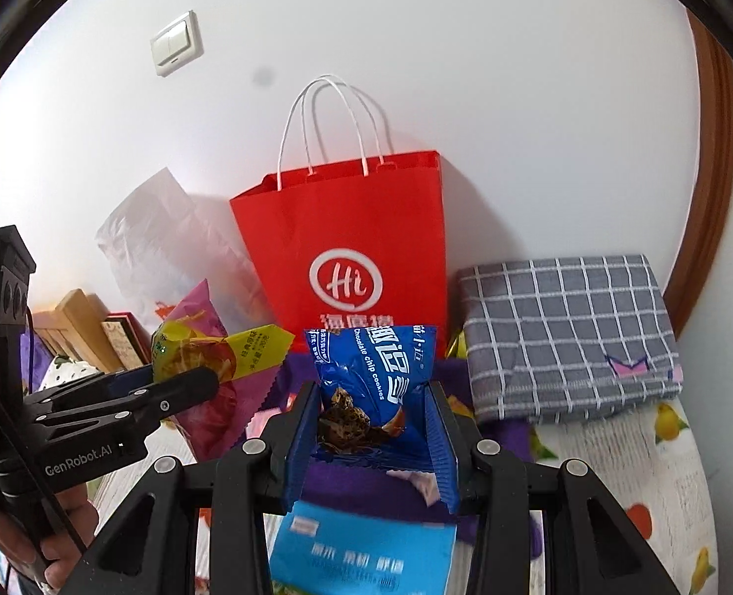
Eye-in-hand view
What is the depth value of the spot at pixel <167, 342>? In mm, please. 142 millimetres.
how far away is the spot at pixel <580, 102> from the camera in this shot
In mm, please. 252 millimetres.
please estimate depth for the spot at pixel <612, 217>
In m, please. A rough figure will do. 0.33 metres.
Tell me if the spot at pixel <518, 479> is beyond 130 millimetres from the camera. Nope.
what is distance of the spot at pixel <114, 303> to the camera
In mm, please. 656 millimetres.
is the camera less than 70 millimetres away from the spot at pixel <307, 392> Nope.
